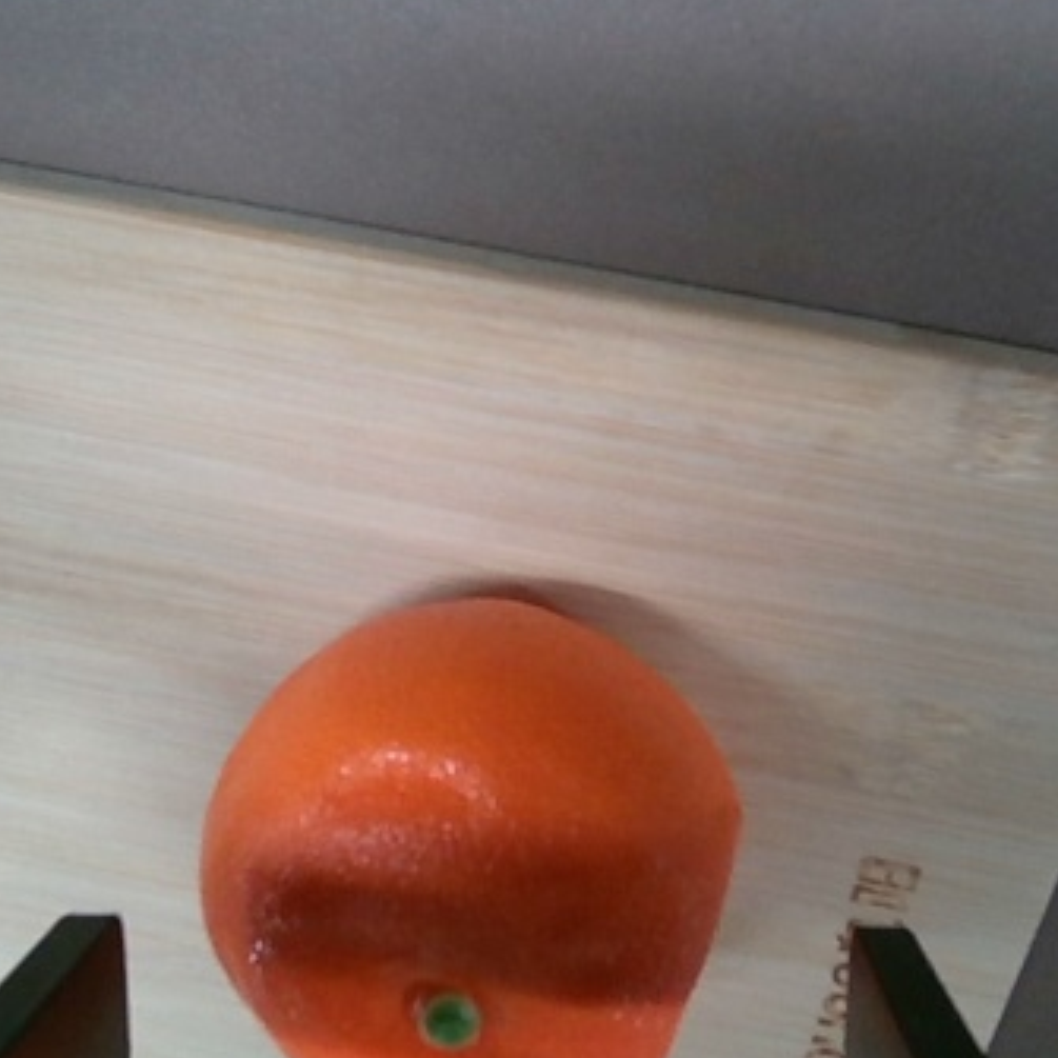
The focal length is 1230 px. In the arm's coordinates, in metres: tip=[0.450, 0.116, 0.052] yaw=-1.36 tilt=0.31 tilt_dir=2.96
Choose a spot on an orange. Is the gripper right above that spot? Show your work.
Orange: at (475, 813)
Spot straight below the gripper: (488, 991)
Offset right in the image ≈ 0.001 m
Offset up in the image ≈ 0.033 m
Image right, in the arm's axes = (cos(yaw), sin(yaw)) = (cos(-1.36), sin(-1.36)) = (0.209, -0.978)
Image up, in the arm's axes = (-sin(yaw), cos(yaw)) = (0.978, 0.209)
Move = offset right × image right + offset up × image up = 0.001 × (0.209, -0.978) + 0.033 × (0.978, 0.209) = (0.032, 0.006) m
New position = tip + move = (0.450, 0.116) + (0.032, 0.006) = (0.482, 0.122) m
Length of the move = √(0.032² + 0.006²) = 0.033 m
Lined up (within 0.02 m)? 0.033 ≥ 0.02, so no
